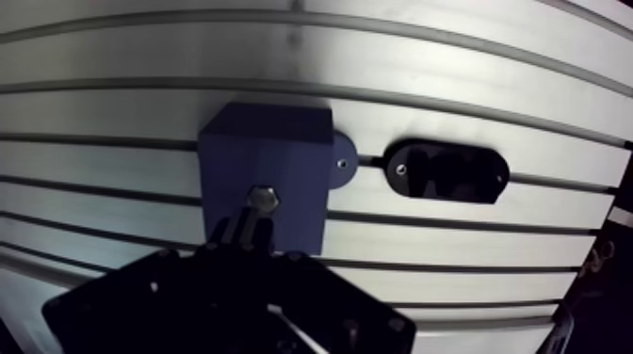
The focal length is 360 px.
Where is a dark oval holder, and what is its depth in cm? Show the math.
Position in the image: (436, 169)
Endpoints: (443, 199), (447, 143)
Apparent size = √((447 - 443)² + (199 - 143)²) = 56 px
True size ≈ 4.1 cm
Depth = focal length · true size / apparent size = 360 · 4.1 / 56 = 26.4 cm
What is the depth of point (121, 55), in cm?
23.2
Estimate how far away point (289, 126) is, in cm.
21.0
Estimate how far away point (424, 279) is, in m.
0.321
